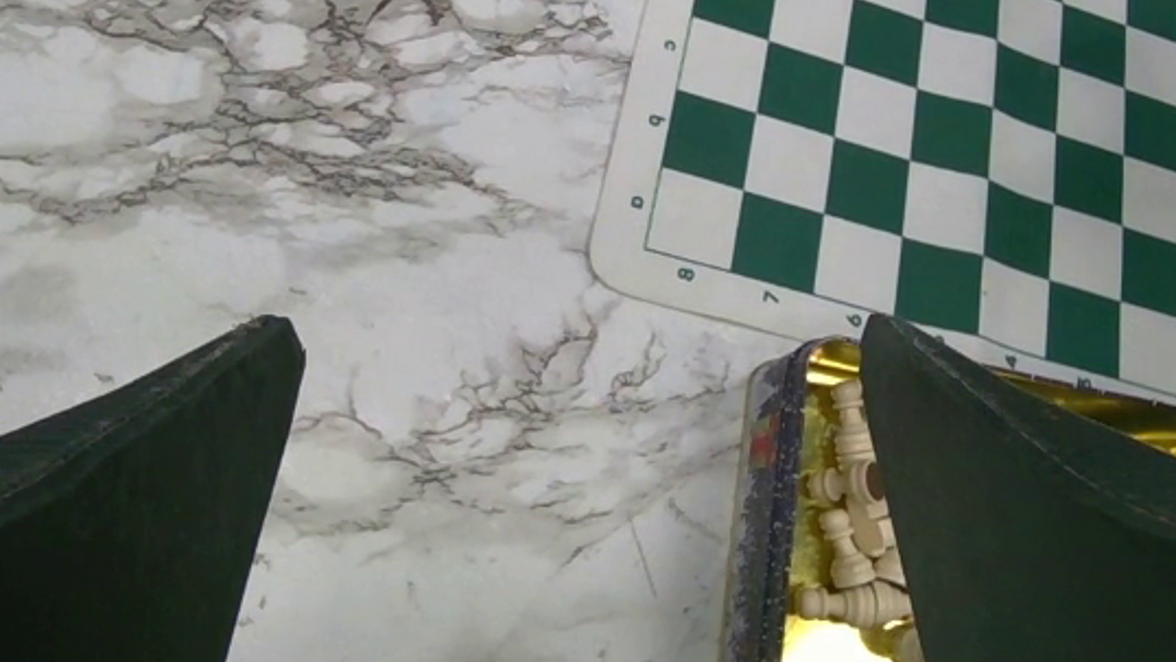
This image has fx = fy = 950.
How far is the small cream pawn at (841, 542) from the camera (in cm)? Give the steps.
Real size: about 2.8 cm
Opposite edges: (831, 510), (856, 587)
Size in pixels = sqrt((856 - 831)^2 + (587 - 510)^2) = 81 px
Depth = focal length * real size / size in pixels = 950 * 2.8 / 81 = 32.8 cm
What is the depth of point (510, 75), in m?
0.393
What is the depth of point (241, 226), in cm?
35.0
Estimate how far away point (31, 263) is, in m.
0.330
